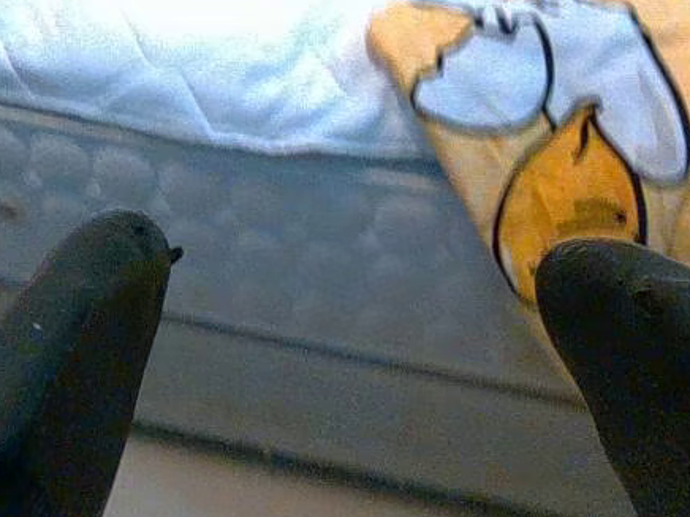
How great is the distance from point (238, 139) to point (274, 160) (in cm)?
3.7

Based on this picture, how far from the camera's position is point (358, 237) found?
59.4cm

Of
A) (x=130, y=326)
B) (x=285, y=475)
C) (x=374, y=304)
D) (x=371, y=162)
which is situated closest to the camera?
(x=130, y=326)

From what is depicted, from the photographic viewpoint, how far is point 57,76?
1.836 ft

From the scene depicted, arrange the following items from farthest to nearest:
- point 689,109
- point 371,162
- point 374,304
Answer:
point 374,304, point 371,162, point 689,109

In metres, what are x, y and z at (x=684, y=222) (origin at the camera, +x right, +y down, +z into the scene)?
(0.253, -0.028, 0.493)

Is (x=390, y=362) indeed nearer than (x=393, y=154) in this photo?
No

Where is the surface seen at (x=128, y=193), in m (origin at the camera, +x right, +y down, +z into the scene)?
(-0.209, -0.062, 0.607)

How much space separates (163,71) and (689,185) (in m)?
0.43

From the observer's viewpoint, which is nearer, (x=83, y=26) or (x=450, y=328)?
(x=83, y=26)

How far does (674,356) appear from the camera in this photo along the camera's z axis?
74mm

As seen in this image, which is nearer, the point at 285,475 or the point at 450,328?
the point at 450,328

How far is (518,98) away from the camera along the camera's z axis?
1.680ft

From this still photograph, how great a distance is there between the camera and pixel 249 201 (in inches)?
23.17

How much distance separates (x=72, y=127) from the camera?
22.65 inches

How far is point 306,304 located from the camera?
65.5 cm

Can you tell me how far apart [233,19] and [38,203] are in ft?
0.90

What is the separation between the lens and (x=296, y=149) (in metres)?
0.54

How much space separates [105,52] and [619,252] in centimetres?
56.0

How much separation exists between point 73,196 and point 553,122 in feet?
1.48

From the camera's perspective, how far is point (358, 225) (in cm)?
58.5

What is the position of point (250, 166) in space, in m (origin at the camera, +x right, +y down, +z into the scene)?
(-0.084, -0.082, 0.565)

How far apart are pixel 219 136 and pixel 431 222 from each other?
20.2cm
